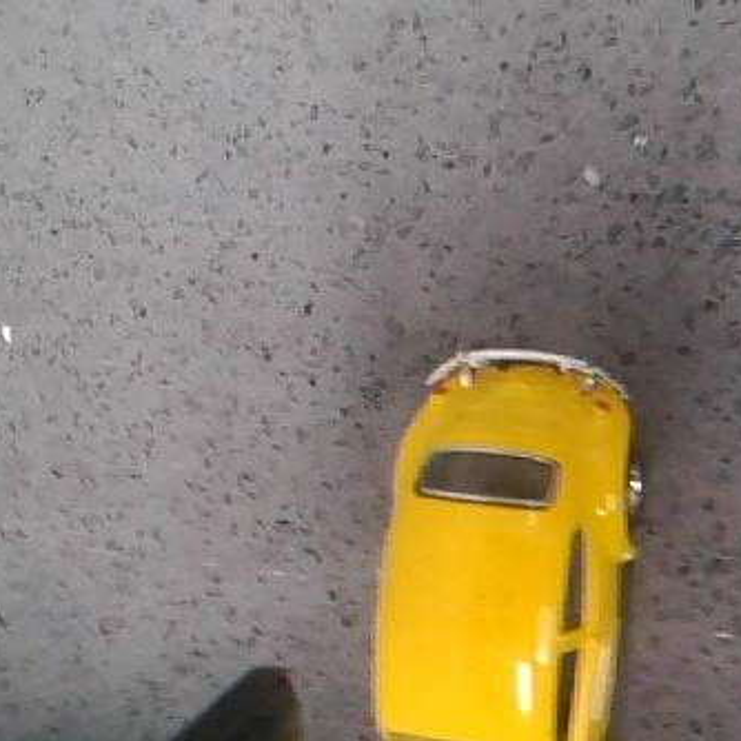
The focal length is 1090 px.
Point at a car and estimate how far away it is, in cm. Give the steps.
Pixel: (518, 486)
Endpoints: (378, 624), (617, 641)
Span in the image = sqrt((617 - 378)^2 + (641 - 624)^2) = 240 px
Real span: about 4.4 cm
Distance = focal length * real span / span in the image = 1090 * 4.4 / 240 = 20.0 cm
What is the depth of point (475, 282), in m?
0.227
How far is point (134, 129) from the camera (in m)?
0.251
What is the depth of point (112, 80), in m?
0.252
